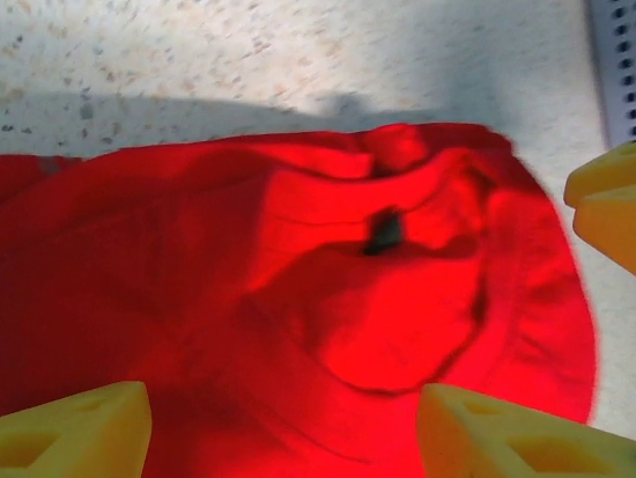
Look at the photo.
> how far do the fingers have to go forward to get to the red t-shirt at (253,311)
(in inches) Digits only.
1.4
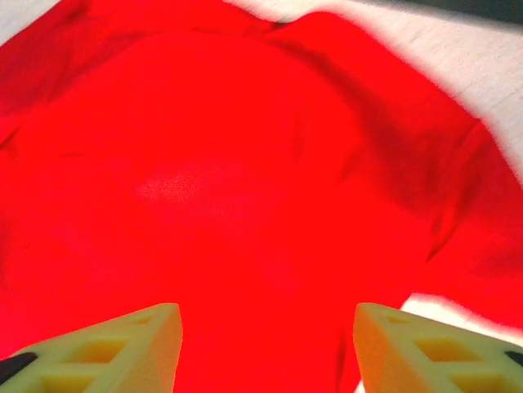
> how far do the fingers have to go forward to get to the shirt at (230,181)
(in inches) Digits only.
7.7
